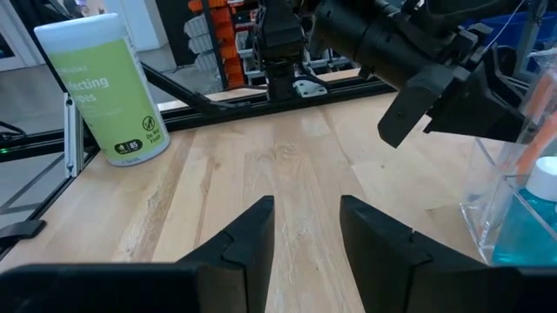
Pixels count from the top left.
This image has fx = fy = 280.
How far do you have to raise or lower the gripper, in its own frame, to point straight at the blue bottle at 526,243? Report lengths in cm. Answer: The TCP, moving up or down in the gripper's own frame to center on the blue bottle at 526,243, needs to go 6.6 centimeters down.
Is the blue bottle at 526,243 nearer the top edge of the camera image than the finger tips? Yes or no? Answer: No.
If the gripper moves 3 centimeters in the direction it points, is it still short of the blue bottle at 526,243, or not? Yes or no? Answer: yes
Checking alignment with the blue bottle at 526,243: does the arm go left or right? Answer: The answer is right.
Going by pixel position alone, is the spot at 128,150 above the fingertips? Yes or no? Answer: Yes.
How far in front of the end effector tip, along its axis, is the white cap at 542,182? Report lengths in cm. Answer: Roughly 6.0 centimeters ahead of the tips.
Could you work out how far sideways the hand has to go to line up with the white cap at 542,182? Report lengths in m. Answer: Roughly 0.151 meters to the right for the white cap at 542,182.
